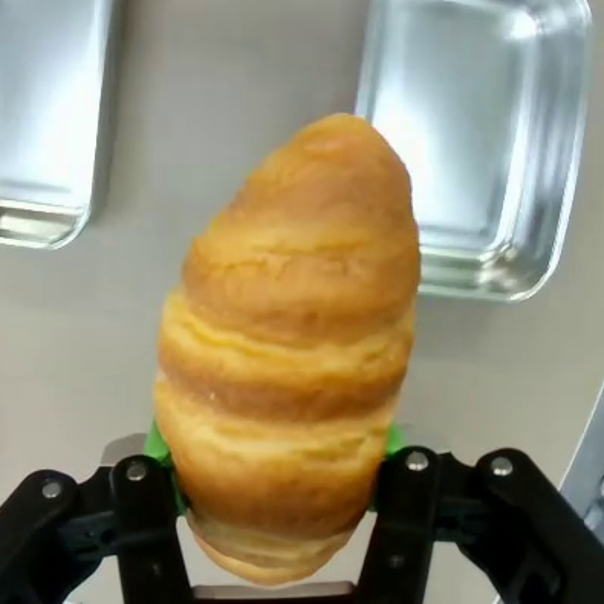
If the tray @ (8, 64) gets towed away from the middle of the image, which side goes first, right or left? Left
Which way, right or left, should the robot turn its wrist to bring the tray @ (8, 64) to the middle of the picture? Left
